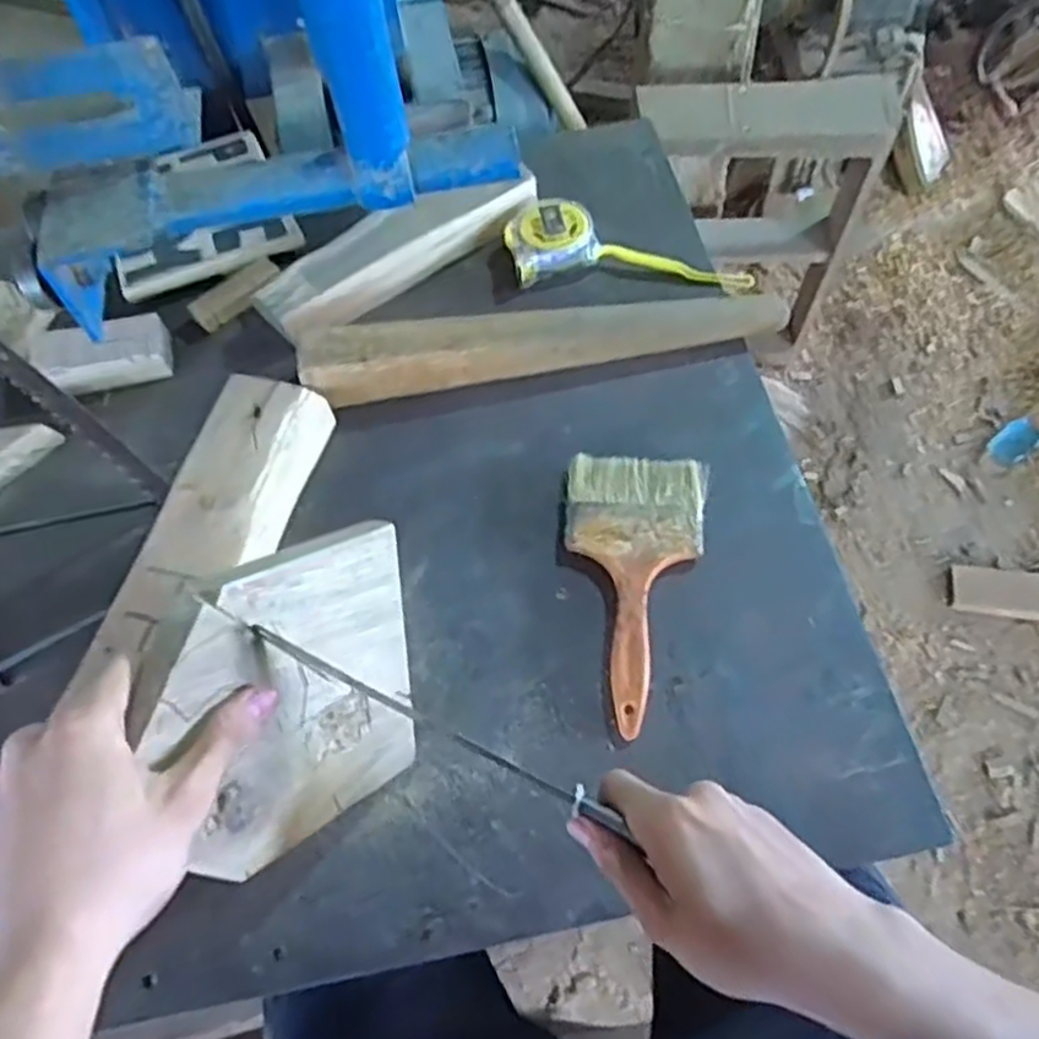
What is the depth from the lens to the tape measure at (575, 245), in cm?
65.6
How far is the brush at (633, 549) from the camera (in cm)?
51.8
